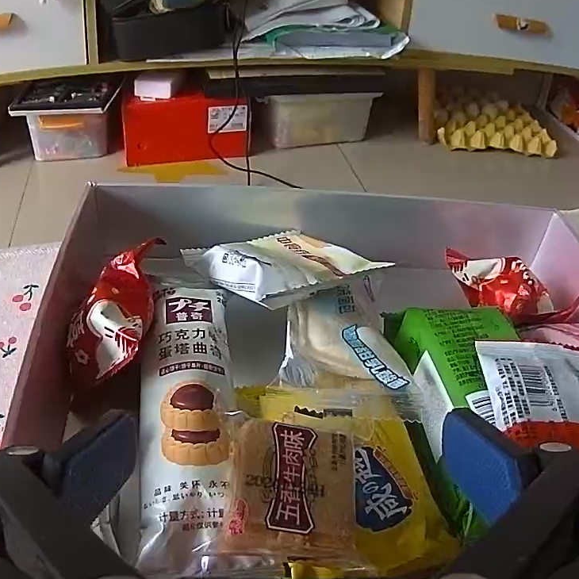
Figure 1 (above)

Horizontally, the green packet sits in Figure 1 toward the right.
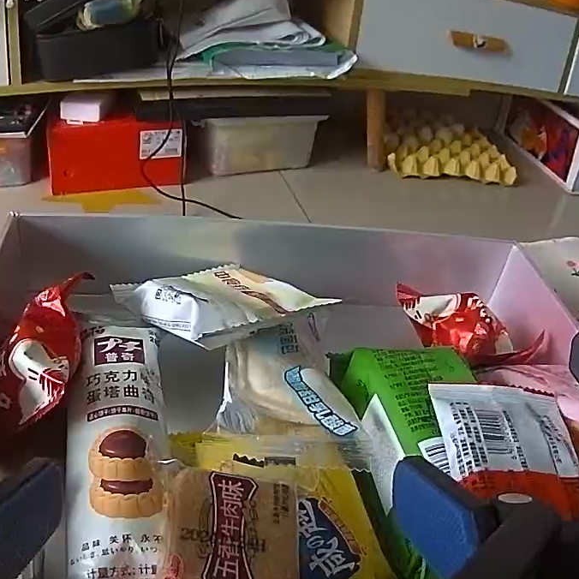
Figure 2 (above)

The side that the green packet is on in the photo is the right.
